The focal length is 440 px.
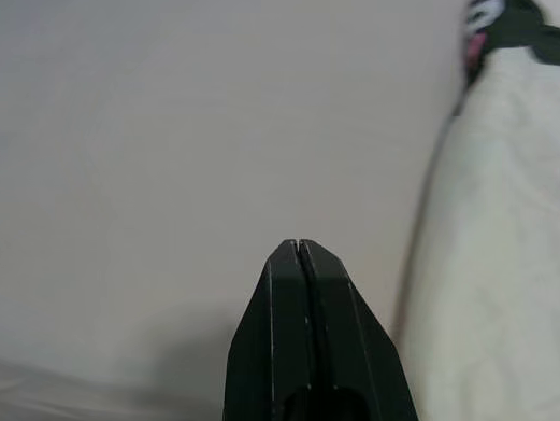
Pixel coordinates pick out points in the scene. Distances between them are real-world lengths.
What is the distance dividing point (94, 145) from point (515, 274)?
37.0 cm

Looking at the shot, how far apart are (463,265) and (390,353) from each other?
0.796 feet

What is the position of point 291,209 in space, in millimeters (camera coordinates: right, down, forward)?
(11, -1, 376)

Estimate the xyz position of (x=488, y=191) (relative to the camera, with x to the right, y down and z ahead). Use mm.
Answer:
(152, -14, 324)

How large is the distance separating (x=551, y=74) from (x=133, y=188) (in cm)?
39.3

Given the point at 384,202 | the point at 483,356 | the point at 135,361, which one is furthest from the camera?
the point at 384,202

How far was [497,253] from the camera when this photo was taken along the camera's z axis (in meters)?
0.299

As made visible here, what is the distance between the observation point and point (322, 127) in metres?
0.429

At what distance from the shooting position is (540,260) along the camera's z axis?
301mm

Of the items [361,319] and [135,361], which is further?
[135,361]

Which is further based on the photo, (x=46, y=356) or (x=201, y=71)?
(x=201, y=71)

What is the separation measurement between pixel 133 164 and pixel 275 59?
200mm

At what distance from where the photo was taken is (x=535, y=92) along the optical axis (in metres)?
0.393

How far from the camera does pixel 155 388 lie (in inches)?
12.24

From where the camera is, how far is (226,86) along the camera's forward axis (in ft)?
1.514

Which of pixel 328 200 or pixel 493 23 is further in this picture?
pixel 493 23

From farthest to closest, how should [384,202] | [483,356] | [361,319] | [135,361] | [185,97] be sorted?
[185,97] → [384,202] → [135,361] → [483,356] → [361,319]

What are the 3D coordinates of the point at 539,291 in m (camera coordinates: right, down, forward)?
(0.166, 0.052, 0.289)

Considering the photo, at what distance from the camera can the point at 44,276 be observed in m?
0.345

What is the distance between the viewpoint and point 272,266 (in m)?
0.090

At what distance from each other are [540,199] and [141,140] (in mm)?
342

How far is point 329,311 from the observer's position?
78mm

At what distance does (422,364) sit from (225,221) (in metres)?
0.186
